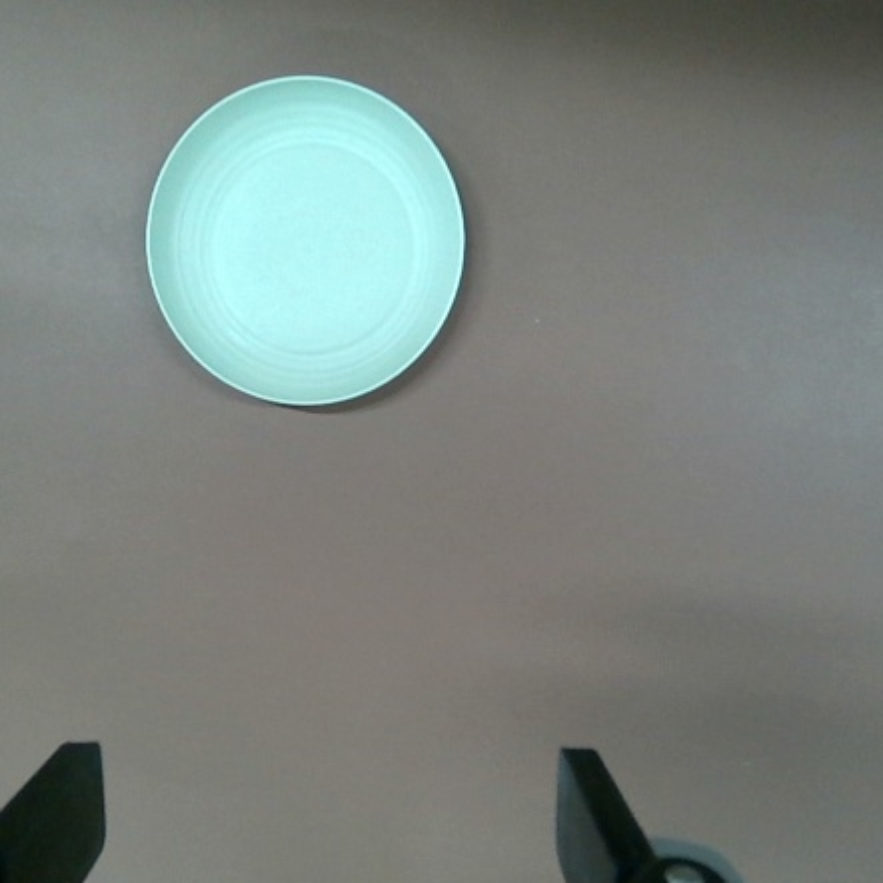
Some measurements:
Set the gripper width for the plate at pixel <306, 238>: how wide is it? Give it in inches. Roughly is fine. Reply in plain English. Width-wise, the plate at pixel <306, 238> comes in at 9 inches.
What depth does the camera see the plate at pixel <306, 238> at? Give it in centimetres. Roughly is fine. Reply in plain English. The estimated depth of the plate at pixel <306, 238> from the camera is 57 centimetres.
